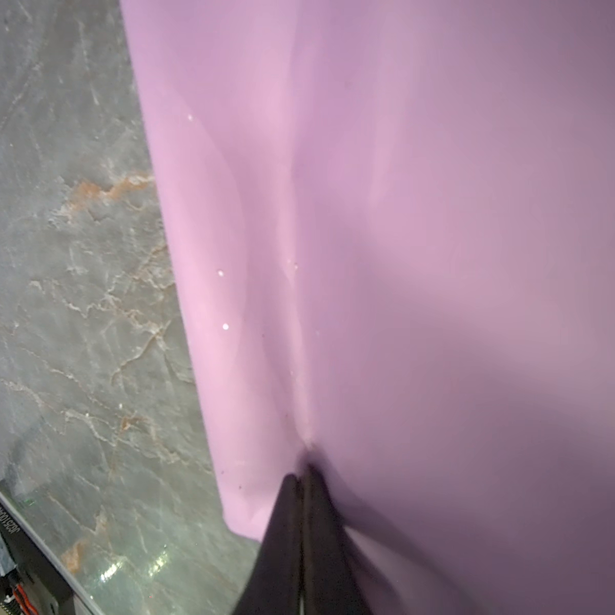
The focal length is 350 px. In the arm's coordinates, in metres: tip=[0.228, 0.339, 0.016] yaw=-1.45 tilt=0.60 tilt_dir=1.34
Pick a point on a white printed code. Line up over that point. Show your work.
White printed code: pixel (4, 518)
Going straight down, the gripper lands at: (303, 484)
Offset right in the image ≈ -0.287 m
Offset up in the image ≈ -0.170 m
Image right, in the arm's axes = (cos(yaw), sin(yaw)) = (cos(-1.45), sin(-1.45)) = (0.121, -0.993)
Image up, in the arm's axes = (-sin(yaw), cos(yaw)) = (0.993, 0.121)
Move = offset right × image right + offset up × image up = -0.287 × (0.121, -0.993) + (-0.170) × (0.993, 0.121) = (-0.204, 0.264) m
Target = tip + move = (0.228, 0.339) + (-0.204, 0.264) = (0.024, 0.603) m
Distance to move = √((-0.204)² + 0.264²) = 0.334 m
Already lined up (within 0.02 m)? 0.334 ≥ 0.02, so no
